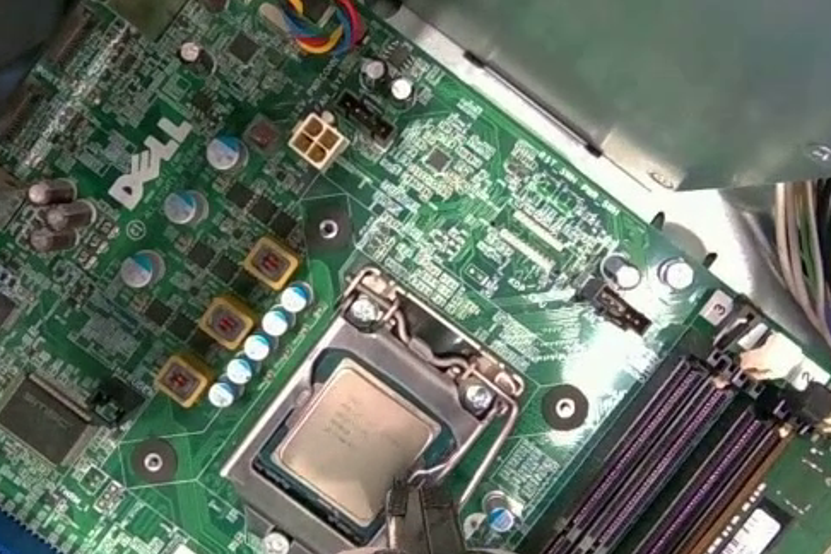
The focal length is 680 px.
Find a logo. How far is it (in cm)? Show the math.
Position in the image: (129, 187)
Opposite edges: (119, 202), (175, 125)
Span in the image = sqrt((175 - 119)^2 + (202 - 125)^2) = 95 px
Real span ≈ 2.5 cm
Depth = focal length * real span / span in the image = 680 * 2.5 / 95 = 17.9 cm
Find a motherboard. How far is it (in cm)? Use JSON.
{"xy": [284, 281], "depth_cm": 16.5}
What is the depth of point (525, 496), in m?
0.17
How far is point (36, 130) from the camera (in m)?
0.17
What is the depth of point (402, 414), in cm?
16.8
